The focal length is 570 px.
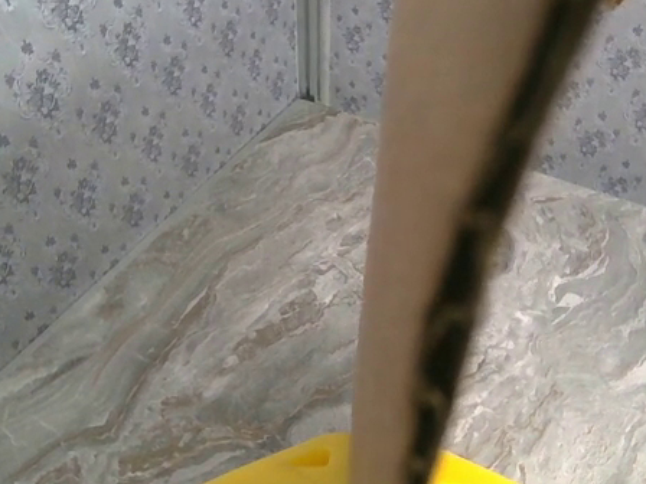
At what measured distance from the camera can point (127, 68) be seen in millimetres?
635

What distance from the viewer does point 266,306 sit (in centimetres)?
66.0

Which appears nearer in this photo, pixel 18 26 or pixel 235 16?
pixel 18 26

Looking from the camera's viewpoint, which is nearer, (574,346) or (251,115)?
(574,346)

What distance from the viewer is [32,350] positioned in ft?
2.023

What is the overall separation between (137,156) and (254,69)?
0.846 ft

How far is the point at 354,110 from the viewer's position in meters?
1.022

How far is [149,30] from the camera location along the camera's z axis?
0.646 m

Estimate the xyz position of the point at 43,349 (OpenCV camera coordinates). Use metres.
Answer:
(-0.300, 0.116, 0.618)

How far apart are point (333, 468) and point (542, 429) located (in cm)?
54.4

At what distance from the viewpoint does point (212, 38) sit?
0.750m

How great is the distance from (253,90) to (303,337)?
0.429 metres

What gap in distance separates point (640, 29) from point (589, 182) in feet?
0.813

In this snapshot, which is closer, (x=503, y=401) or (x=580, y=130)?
(x=503, y=401)

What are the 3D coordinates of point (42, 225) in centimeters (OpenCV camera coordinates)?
(-29.3, -1.7, 60.4)

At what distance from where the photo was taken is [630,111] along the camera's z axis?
78.0 cm

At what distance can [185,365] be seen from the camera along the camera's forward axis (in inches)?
23.80

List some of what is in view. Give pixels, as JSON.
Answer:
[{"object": "sheet", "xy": [459, 193]}]
